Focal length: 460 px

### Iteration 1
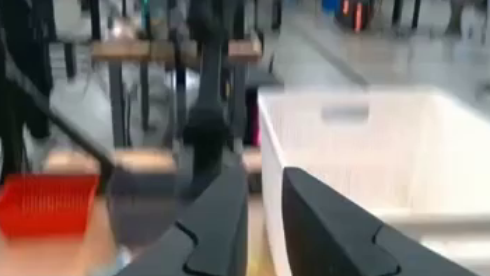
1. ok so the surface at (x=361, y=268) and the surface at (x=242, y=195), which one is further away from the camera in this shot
surface at (x=242, y=195)
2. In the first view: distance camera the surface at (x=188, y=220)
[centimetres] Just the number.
7.7

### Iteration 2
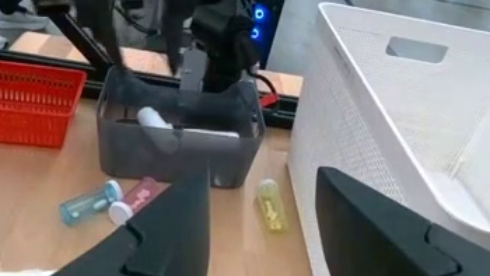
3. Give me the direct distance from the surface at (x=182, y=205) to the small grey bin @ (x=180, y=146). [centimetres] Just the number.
41.8
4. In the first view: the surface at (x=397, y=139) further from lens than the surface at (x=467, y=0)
No
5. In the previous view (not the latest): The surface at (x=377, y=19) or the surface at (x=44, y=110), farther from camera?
surface at (x=377, y=19)
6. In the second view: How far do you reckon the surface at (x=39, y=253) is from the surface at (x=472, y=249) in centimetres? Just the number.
42.5
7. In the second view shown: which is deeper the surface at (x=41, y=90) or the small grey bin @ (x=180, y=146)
surface at (x=41, y=90)
